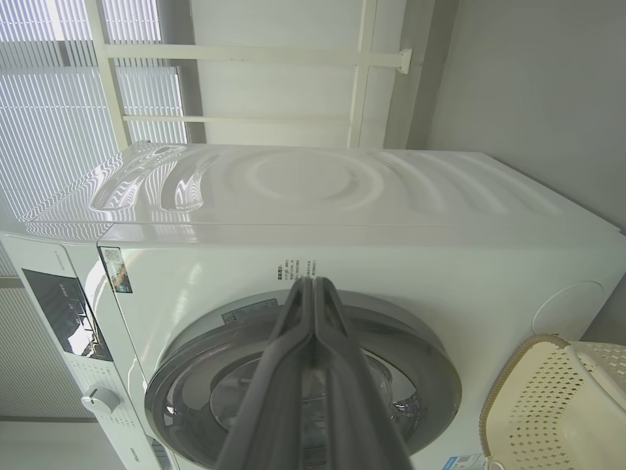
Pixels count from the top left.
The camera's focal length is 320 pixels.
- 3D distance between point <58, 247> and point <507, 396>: 670 millimetres
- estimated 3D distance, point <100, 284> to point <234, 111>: 835 millimetres
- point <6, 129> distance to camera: 1038 millimetres
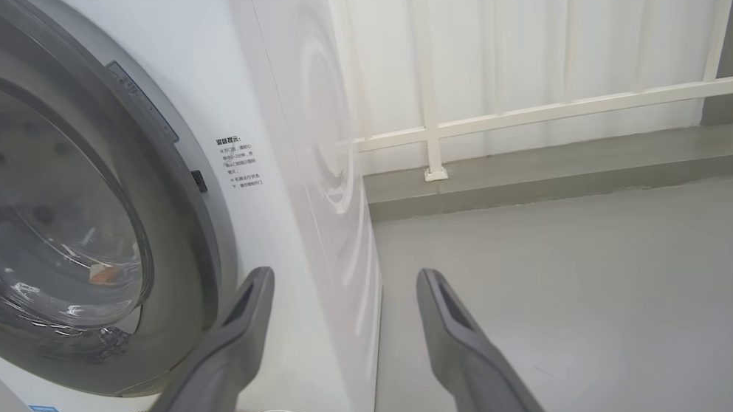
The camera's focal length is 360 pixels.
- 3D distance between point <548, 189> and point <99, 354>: 1079 millimetres
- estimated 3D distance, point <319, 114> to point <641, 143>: 1080 millimetres
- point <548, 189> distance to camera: 1052 millimetres
